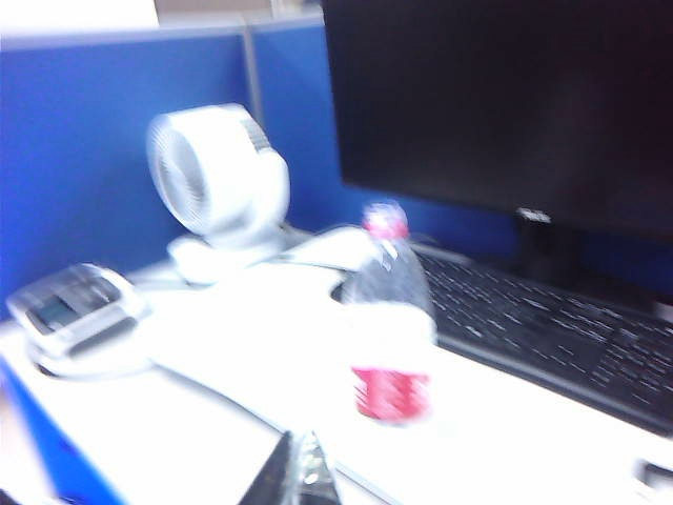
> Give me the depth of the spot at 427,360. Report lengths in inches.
15.8 inches
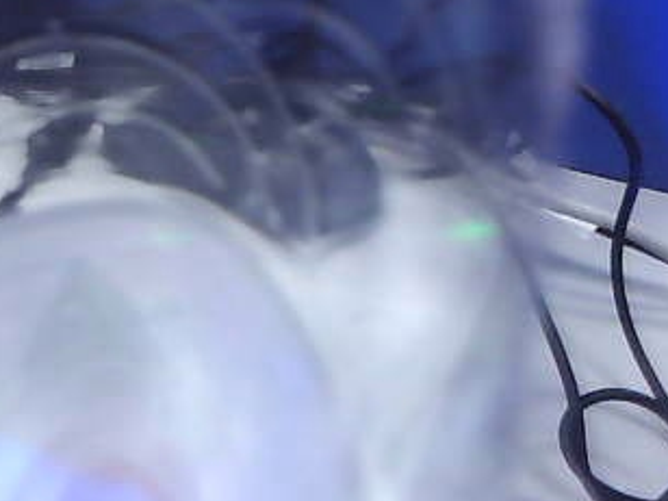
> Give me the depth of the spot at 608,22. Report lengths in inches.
15.9 inches
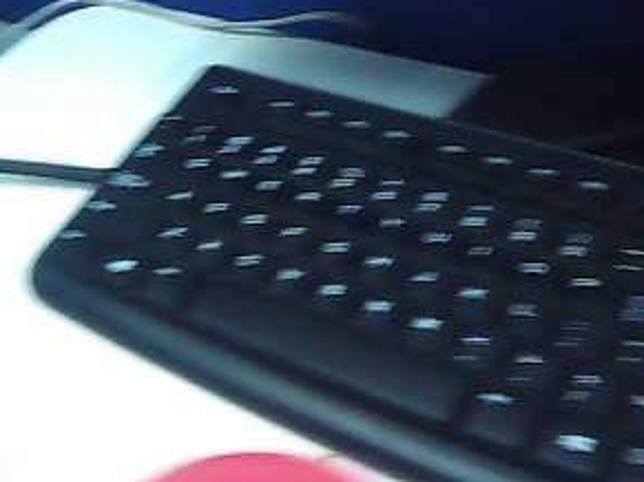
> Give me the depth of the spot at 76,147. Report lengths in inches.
19.9 inches
